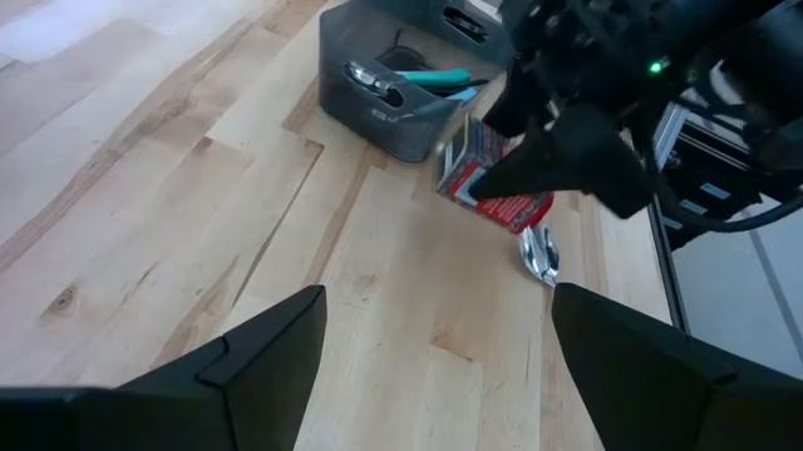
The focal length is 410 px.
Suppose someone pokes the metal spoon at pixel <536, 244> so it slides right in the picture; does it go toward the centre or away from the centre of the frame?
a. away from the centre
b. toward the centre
a
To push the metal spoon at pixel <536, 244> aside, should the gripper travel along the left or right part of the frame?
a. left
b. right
b
